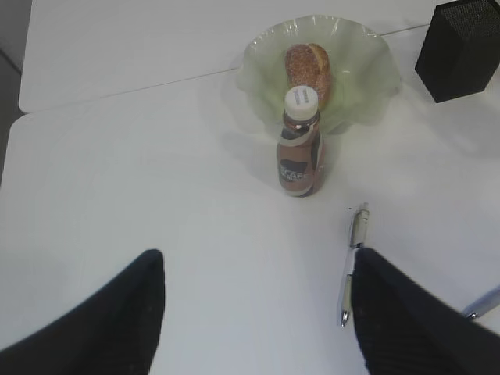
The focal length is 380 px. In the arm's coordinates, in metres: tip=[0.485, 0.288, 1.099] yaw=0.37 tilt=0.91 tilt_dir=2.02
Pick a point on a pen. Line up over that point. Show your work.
Pen: pixel (360, 220)
Spot straight below the gripper: (280, 366)
Gap right in the picture ~ 0.100 m
Gap up in the picture ~ 0.155 m
Picture right, in the arm's axes = (cos(yaw), sin(yaw)) = (cos(0.37), sin(0.37)) = (0.932, 0.362)
Picture up, in the arm's axes = (-sin(yaw), cos(yaw)) = (-0.362, 0.932)
Move = gap right * picture right + gap up * picture up = 0.100 * (0.932, 0.362) + 0.155 * (-0.362, 0.932) = (0.037, 0.181) m
Target = tip + move = (0.485, 0.288) + (0.037, 0.181) = (0.522, 0.469) m
Distance to move = sqrt(0.037**2 + 0.181**2) = 0.185 m
Lined up to begin with (within 0.02 m)? 0.185 >= 0.02, so no
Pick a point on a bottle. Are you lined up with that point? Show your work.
Bottle: pixel (301, 150)
Spot straight below the gripper: (280, 366)
Gap right in the picture ~ 0.030 m
Gap up in the picture ~ 0.195 m
Picture right, in the arm's axes = (cos(yaw), sin(yaw)) = (cos(0.37), sin(0.37)) = (0.932, 0.362)
Picture up, in the arm's axes = (-sin(yaw), cos(yaw)) = (-0.362, 0.932)
Move = gap right * picture right + gap up * picture up = 0.030 * (0.932, 0.362) + 0.195 * (-0.362, 0.932) = (-0.043, 0.193) m
Target = tip + move = (0.485, 0.288) + (-0.043, 0.193) = (0.442, 0.481) m
Distance to move = sqrt((-0.043)**2 + 0.193**2) = 0.198 m
Lined up (within 0.02 m)? 0.198 >= 0.02, so no
